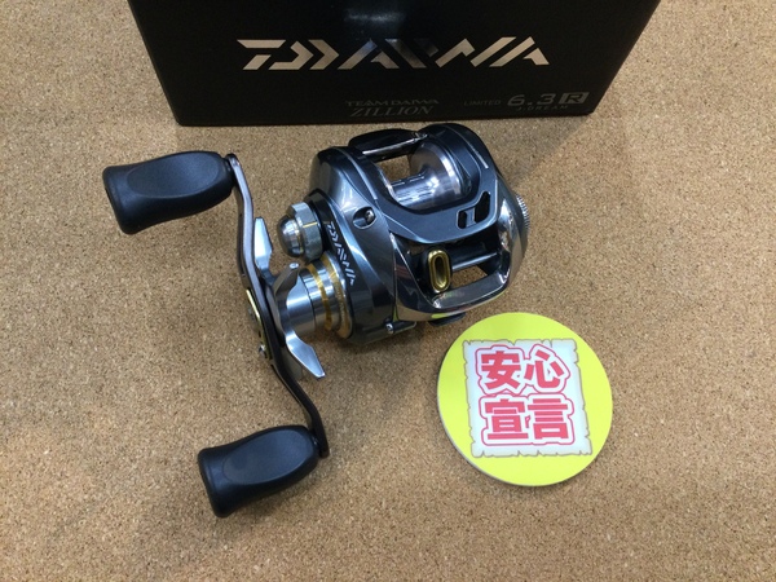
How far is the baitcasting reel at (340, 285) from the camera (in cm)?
22.0
